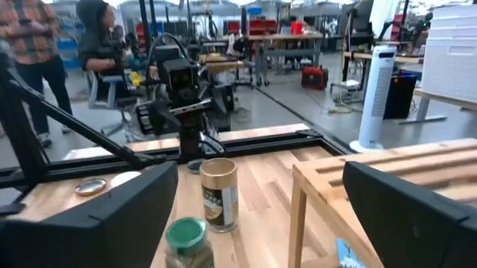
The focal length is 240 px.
gripper centering move for the green lid at pixel (186, 231) ... left by 0.066 metres, then down by 0.138 metres
sideways alignment to the green-lidded jar at pixel (189, 253) ... left by 0.060 metres
Camera frame vertical offset sign from the tool axis for the green-lidded jar at pixel (189, 253) ... down
viewer distance to the green-lidded jar at pixel (189, 253) ... 0.252 metres
